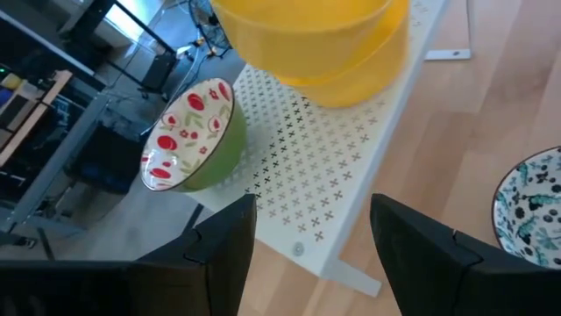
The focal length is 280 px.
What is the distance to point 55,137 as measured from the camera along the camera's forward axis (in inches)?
95.58

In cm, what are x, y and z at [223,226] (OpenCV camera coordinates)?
(-1.7, 1.9, 8.1)

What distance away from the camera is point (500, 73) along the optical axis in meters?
0.326

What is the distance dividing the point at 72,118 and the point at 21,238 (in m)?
1.377

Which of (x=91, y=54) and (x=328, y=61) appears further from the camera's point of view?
(x=91, y=54)

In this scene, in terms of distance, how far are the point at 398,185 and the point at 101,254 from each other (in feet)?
8.591

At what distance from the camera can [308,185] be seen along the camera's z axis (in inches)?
8.97

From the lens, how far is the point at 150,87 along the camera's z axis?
2.990 m

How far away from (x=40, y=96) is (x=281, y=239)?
306.1 centimetres

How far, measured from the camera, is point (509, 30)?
347mm

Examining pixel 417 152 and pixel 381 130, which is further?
pixel 417 152

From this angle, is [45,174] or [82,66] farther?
[82,66]

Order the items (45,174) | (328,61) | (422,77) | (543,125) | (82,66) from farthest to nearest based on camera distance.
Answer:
(82,66) > (45,174) > (422,77) > (543,125) > (328,61)

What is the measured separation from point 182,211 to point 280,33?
1.973 m

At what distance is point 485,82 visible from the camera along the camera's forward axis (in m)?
0.331

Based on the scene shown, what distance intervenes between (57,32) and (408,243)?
352.4 cm

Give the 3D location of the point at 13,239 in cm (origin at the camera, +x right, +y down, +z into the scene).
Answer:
(-263.6, 76.4, 275.1)

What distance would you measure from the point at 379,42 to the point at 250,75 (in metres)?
0.207

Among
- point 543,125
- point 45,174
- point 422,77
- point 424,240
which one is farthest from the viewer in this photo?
point 45,174

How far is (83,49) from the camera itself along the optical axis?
2.743 m

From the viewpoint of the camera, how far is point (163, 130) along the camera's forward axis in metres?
0.302

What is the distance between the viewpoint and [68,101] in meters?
2.470

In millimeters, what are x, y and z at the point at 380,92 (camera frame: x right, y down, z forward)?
(78, -54, 226)
